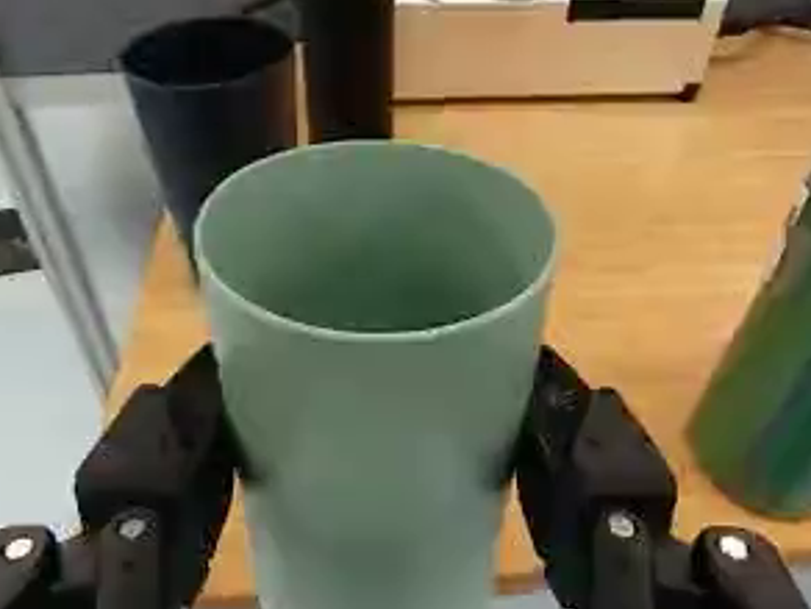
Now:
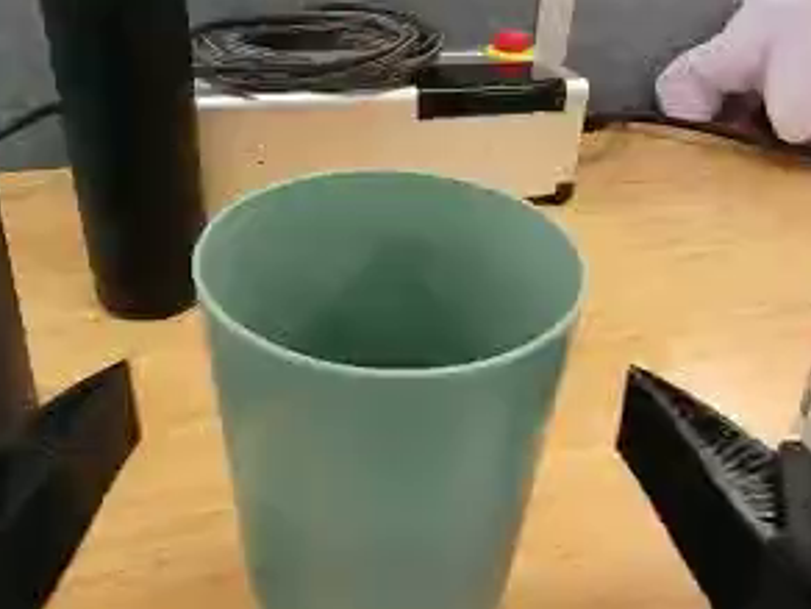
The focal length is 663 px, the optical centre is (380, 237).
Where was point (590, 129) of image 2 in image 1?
[733, 32]
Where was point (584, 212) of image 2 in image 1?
[704, 113]
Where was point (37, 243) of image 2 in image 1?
hidden
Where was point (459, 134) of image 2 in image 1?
[600, 36]
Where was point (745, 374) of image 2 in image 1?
hidden
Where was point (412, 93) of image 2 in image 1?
out of view
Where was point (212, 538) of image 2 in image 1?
hidden
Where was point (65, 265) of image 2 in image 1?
hidden
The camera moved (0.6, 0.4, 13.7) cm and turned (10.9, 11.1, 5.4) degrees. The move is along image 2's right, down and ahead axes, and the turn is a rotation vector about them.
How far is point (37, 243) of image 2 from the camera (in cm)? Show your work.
In image 1: hidden, so can't triangulate
Depth ≈ 47.8 cm
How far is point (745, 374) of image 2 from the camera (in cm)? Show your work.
In image 1: hidden, so can't triangulate
Depth ≈ 37.5 cm
